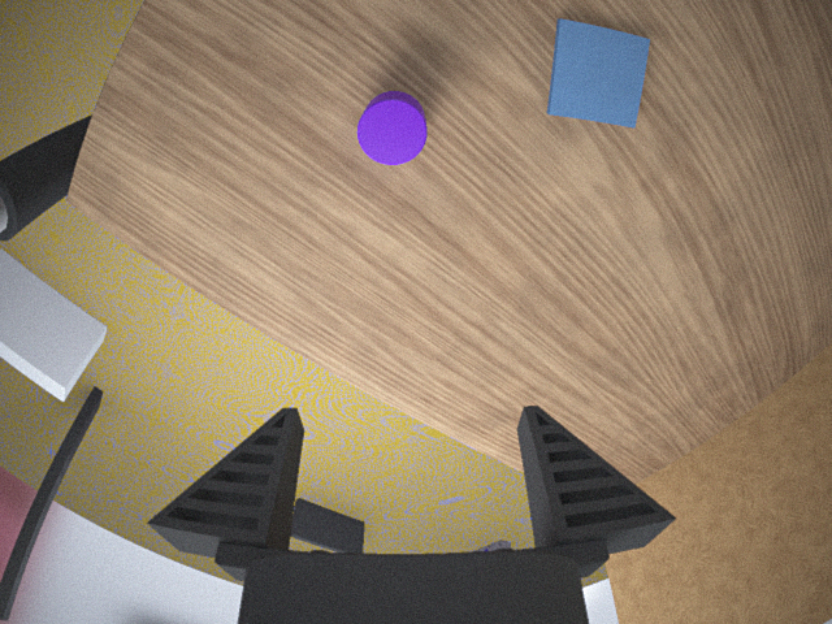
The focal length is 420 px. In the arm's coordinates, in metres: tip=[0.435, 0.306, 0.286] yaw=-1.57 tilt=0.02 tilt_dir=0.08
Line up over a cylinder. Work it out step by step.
Cylinder: pixel (393, 128)
Spot straight below the gripper: (409, 155)
Gap right in the picture ≈ -0.011 m
Gap up in the picture ≈ 0.033 m
Picture right, in the arm's axes = (cos(yaw), sin(yaw)) = (cos(-1.57), sin(-1.57)) = (0.001, -1.000)
Picture up, in the arm's axes = (-sin(yaw), cos(yaw)) = (1.000, 0.001)
Move = gap right × picture right + gap up × picture up = -0.011 × (0.001, -1.000) + 0.033 × (1.000, 0.001) = (0.033, 0.011) m
Goal = tip + move = (0.435, 0.306) + (0.033, 0.011) = (0.468, 0.317) m
Length of the move = √(0.033² + 0.011²) = 0.035 m
Lined up already (within 0.02 m)? 0.035 ≥ 0.02, so no
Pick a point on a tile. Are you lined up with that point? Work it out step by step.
Tile: pixel (597, 73)
Spot straight below the gripper: (409, 155)
Gap right in the picture ≈ 0.144 m
Gap up in the picture ≈ 0.080 m
Picture right, in the arm's axes = (cos(yaw), sin(yaw)) = (cos(-1.57), sin(-1.57)) = (0.001, -1.000)
Picture up, in the arm's axes = (-sin(yaw), cos(yaw)) = (1.000, 0.001)
Move = gap right × picture right + gap up × picture up = 0.144 × (0.001, -1.000) + 0.080 × (1.000, 0.001) = (0.080, -0.144) m
Goal = tip + move = (0.435, 0.306) + (0.080, -0.144) = (0.515, 0.162) m
Length of the move = √(0.080² + (-0.144)²) = 0.165 m
Lined up (within 0.02 m)? 0.165 ≥ 0.02, so no
